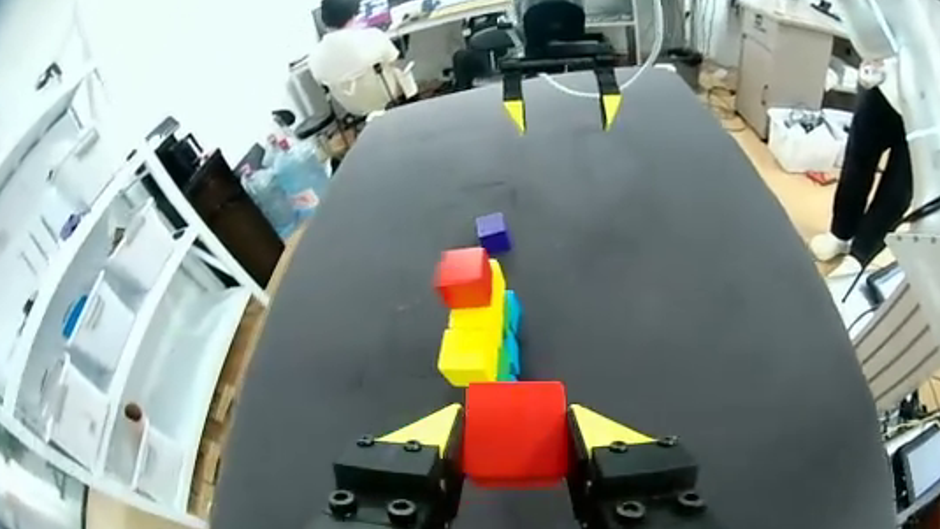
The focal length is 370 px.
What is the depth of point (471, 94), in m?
0.73
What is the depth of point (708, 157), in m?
0.45
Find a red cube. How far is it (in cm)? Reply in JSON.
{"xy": [515, 433], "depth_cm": 9.8}
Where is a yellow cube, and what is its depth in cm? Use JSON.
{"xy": [471, 350], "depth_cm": 23.3}
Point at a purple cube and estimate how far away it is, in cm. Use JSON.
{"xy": [494, 239], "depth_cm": 39.5}
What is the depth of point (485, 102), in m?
0.68
